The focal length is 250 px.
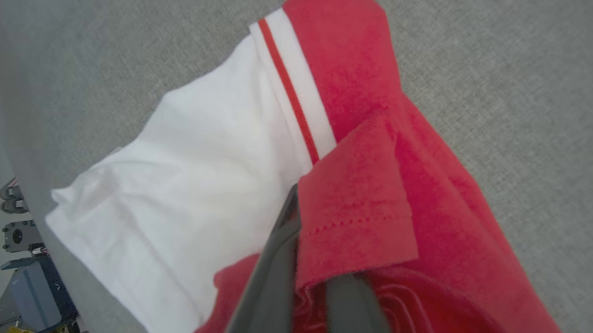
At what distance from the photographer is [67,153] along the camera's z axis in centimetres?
16.0

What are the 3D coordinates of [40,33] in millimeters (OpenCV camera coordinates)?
(-191, -99, 174)

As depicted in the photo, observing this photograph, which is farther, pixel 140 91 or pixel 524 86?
pixel 140 91

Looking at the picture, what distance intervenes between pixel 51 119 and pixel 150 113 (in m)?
0.09

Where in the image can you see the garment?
(430,188)

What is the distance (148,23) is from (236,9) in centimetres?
5.8

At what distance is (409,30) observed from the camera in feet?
0.37

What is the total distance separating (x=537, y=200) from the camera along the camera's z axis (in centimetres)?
9.9

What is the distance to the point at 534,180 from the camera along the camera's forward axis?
10.0cm

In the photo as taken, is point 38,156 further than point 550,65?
Yes

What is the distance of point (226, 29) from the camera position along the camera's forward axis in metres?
0.13

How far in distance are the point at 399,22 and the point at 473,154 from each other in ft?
0.23

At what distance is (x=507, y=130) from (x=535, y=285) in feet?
0.22

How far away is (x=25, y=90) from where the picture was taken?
178mm

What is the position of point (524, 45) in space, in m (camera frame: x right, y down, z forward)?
(0.102, -0.055, 0.105)

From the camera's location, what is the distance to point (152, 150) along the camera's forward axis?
12.3cm

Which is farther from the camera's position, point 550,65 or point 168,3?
point 168,3

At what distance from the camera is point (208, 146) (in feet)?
0.38
